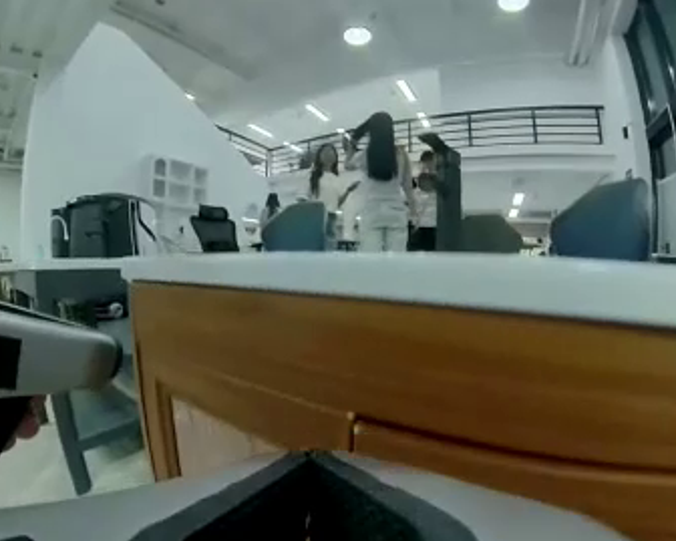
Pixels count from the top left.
<question>I want to know how far the surface at (x=334, y=294) is from the surface at (x=113, y=455). No need to be exact.</question>
<answer>About 133 cm</answer>
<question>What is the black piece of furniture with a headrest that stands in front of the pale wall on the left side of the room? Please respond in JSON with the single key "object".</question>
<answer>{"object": "office chair"}</answer>
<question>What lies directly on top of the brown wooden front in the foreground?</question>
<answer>A white tabletop.</answer>
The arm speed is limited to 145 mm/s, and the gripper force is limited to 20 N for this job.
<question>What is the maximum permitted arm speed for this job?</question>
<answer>The maximum permitted arm speed is 145 mm/s.</answer>
<question>Estimate how far from the lens the spot at (x=210, y=431) is. No need to be exact.</question>
<answer>About 25 cm</answer>
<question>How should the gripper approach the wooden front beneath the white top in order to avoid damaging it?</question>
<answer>Slowly, without scraping the wood.</answer>
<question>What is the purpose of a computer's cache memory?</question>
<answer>Cache memory stores frequently used data so that the processor can access it more quickly.</answer>
<question>Is distance camera to the surface at (x=198, y=387) smaller than 20 cm?</question>
<answer>No</answer>
